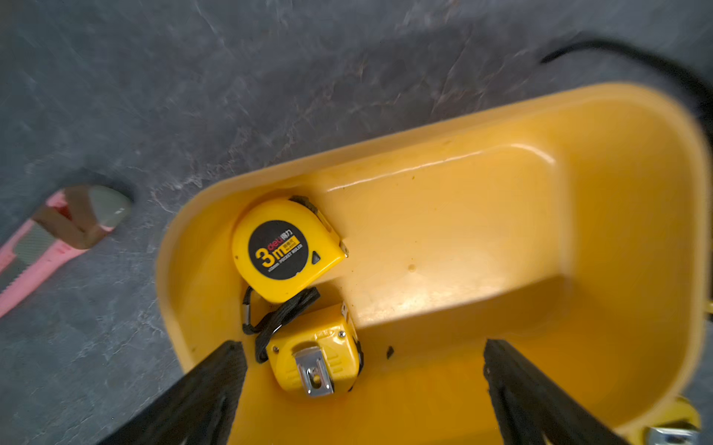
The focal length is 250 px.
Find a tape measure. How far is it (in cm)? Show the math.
Position in the image: (288, 246)
Endpoints: (242, 276), (323, 215)
Size in pixels = √((323 - 242)² + (276 - 215)²) = 101 px
Real size ≈ 5.8 cm
Depth = focal length · real size / size in pixels = 250 · 5.8 / 101 = 14.4 cm
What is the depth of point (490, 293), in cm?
18.0
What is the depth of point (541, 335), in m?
0.179
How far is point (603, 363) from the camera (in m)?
0.150
